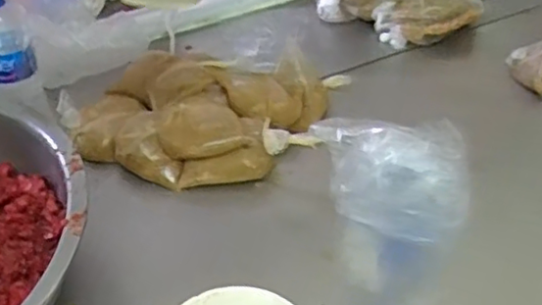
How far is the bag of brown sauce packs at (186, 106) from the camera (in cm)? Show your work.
Opposite edges: (58, 104), (349, 80)
True size ≈ 37.5 cm
Size in pixels = √((349 − 58)² + (104 − 80)²) = 292 px
Focal length ≈ 640 px
Distance = focal length × true size / size in pixels = 640 × 37.5 / 292 = 82.2 cm
